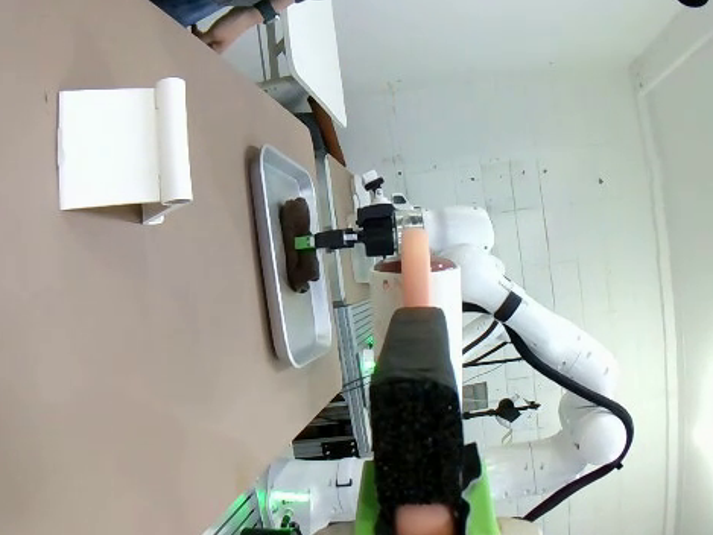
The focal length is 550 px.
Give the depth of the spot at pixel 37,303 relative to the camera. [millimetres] 361 millimetres from the camera.
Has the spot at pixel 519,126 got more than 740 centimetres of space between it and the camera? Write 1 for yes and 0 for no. 0
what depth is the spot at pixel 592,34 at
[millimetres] It's about 2999 millimetres away.
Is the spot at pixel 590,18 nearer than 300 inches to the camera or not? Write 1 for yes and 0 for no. 1
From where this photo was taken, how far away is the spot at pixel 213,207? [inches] Around 27.4 inches.
